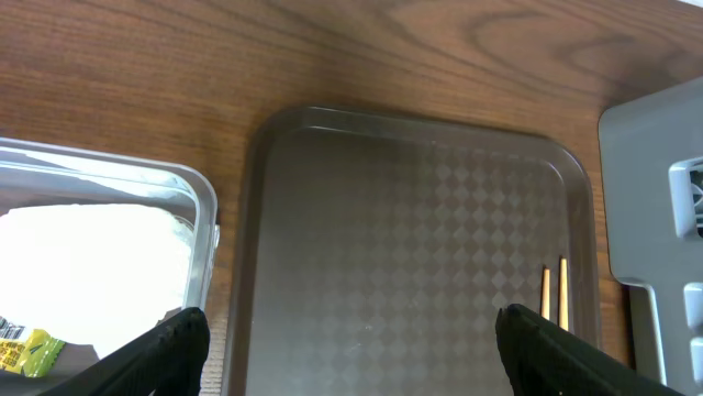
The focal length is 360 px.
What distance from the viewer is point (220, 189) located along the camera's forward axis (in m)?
0.256

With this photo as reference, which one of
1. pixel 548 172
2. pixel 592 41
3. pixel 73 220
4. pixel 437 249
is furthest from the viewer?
pixel 592 41

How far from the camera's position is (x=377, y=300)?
269mm

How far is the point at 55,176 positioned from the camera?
0.227 metres

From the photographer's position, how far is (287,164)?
10.62 inches

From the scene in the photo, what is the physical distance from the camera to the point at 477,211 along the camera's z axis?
0.302 meters

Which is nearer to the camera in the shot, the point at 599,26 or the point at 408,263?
the point at 408,263

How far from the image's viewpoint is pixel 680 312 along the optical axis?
27.5 cm

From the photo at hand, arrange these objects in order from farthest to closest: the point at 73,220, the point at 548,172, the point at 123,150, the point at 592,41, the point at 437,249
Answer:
the point at 592,41
the point at 548,172
the point at 437,249
the point at 123,150
the point at 73,220

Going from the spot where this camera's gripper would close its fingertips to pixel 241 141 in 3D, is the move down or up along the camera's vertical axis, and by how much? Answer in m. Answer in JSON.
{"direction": "up", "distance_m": 0.076}

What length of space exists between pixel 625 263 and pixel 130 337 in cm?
39.1

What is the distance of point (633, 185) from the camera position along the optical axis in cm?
31.5

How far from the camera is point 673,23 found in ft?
1.324

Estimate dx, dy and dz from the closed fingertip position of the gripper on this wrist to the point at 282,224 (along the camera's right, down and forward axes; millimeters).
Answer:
(-51, -15, 167)

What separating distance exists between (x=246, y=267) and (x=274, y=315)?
0.038 m

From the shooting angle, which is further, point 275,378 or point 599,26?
point 599,26

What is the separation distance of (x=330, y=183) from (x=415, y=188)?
0.071 meters

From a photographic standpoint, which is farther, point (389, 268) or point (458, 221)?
point (458, 221)

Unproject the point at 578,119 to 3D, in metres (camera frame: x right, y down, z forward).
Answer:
(0.221, -0.078, 0.348)

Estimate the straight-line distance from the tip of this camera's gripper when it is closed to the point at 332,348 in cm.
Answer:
17.7

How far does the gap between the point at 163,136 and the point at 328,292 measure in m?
0.163

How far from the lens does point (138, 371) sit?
0.066 m

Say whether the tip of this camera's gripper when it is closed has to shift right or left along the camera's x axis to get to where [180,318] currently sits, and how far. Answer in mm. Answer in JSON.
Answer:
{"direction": "left", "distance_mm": 40}

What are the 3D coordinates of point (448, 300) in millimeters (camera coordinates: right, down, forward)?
(75, 81, 283)

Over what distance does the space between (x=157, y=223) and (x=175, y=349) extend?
170mm

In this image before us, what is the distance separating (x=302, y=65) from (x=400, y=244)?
163mm

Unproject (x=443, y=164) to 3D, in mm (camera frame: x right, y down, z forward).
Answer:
(75, -29, 301)
